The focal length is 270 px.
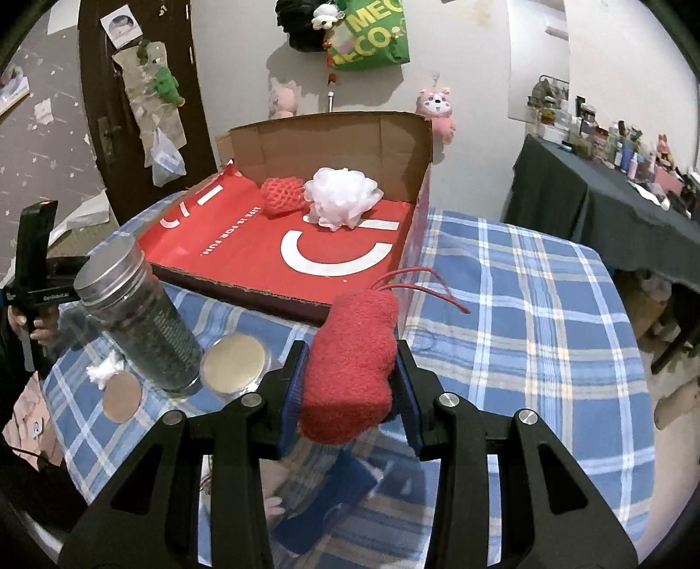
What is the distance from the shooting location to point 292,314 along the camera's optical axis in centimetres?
22.3

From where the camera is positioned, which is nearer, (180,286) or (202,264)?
(180,286)

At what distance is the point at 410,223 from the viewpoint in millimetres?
346

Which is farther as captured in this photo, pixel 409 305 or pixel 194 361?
pixel 409 305

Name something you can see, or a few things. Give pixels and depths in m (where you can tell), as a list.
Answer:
- red fuzzy pouch (350, 368): 0.096 m
- small white scrap (105, 372)
- pouf (341, 197): 0.320 m
- cork lid (234, 363): 0.119 m
- cork disc (123, 396)
- red ball (280, 197): 0.362 m

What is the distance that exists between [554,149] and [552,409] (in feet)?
3.16

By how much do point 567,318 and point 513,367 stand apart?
0.306ft

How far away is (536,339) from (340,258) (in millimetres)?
220

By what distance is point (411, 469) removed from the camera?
0.13 m

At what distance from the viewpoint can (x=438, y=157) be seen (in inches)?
44.69

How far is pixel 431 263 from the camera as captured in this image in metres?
0.28

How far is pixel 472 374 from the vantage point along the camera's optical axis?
0.18 meters

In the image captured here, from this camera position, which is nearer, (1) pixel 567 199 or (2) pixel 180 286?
(2) pixel 180 286

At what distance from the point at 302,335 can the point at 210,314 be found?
10.3 cm

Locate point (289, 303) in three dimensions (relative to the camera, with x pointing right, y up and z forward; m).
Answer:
(-0.046, -0.019, 0.208)

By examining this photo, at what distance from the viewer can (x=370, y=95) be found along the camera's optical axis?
41.14 inches

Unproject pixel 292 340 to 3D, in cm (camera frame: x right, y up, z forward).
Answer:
(-4.6, -5.1, 21.6)

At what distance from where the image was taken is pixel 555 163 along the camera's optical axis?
0.59 m
